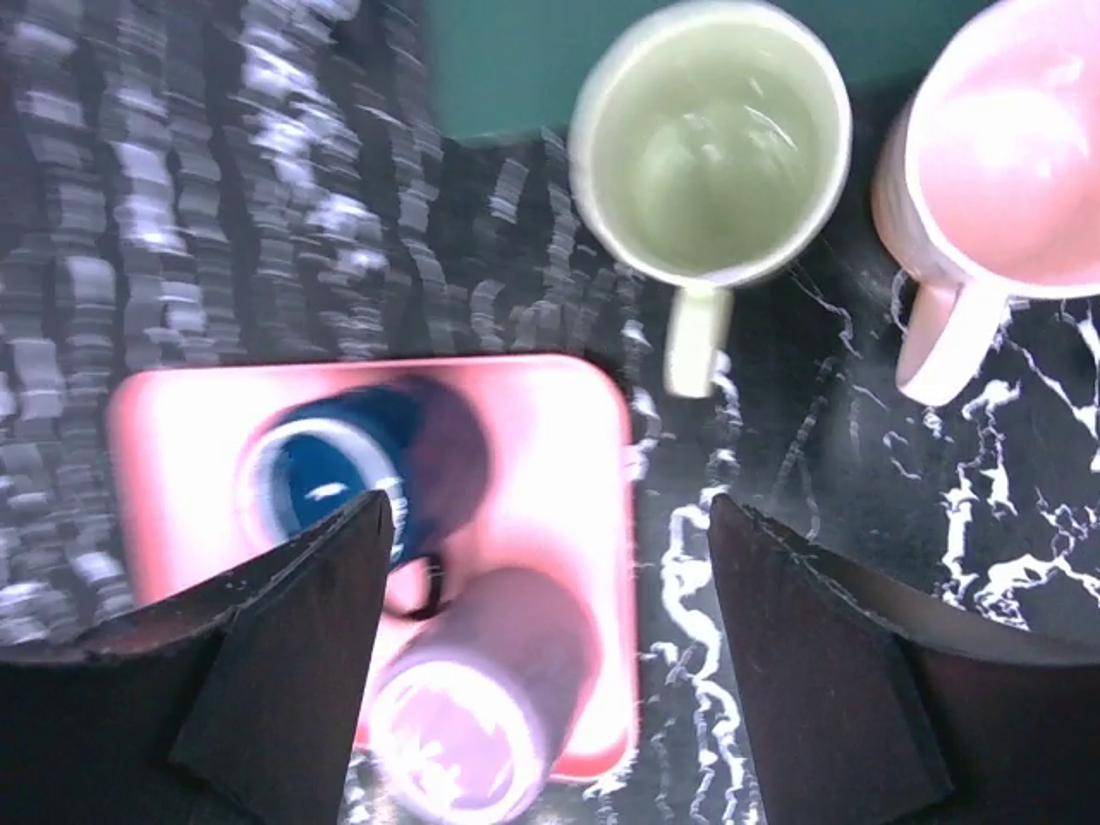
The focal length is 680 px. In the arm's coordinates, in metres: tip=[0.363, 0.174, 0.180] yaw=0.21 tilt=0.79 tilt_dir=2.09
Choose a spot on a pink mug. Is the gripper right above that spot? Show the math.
Pink mug: at (1014, 155)
Going straight down, the gripper lands at: (662, 413)
Error right in the image ≈ 0.138 m
Error up in the image ≈ 0.108 m
Image right, in the arm's axes = (cos(yaw), sin(yaw)) = (cos(0.21), sin(0.21)) = (0.978, 0.208)
Image up, in the arm's axes = (-sin(yaw), cos(yaw)) = (-0.208, 0.978)
Move = error right × image right + error up × image up = 0.138 × (0.978, 0.208) + 0.108 × (-0.208, 0.978) = (0.113, 0.134) m
Goal = tip + move = (0.363, 0.174) + (0.113, 0.134) = (0.476, 0.308) m
Length of the move = √(0.113² + 0.134²) = 0.175 m
Lined up (within 0.02 m)? 0.175 ≥ 0.02, so no
